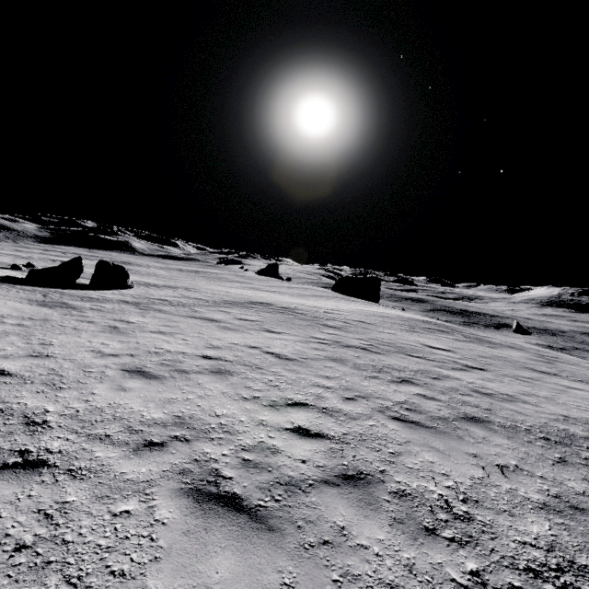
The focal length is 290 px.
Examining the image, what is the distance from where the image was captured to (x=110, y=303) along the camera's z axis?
15078 millimetres

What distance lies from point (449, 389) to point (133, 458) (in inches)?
313

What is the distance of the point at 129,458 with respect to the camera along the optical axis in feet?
12.2

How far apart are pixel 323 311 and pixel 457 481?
19.4 m

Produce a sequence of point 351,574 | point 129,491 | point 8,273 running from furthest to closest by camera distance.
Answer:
point 8,273 → point 129,491 → point 351,574

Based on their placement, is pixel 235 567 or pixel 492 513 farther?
pixel 492 513

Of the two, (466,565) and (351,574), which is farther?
(466,565)

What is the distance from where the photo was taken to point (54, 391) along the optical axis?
5113 millimetres

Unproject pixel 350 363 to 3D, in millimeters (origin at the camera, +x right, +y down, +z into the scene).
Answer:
(1789, 2232, 9461)

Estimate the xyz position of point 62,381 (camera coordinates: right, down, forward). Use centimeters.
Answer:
(-435, 163, 552)

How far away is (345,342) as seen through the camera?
1237cm

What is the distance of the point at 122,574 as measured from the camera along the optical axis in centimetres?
239

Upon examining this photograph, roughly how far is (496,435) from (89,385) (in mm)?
8007

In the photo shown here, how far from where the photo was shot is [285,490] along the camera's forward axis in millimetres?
3549

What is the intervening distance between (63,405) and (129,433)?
143 centimetres

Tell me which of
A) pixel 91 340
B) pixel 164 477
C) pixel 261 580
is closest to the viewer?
pixel 261 580

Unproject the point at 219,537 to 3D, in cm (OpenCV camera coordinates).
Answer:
(-72, 234, 283)

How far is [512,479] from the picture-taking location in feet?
15.0

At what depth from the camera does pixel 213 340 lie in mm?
10047

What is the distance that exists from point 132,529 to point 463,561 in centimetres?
329

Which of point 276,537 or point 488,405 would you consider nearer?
point 276,537

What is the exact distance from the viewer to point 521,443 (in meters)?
5.80

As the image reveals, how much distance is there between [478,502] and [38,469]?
5.41m
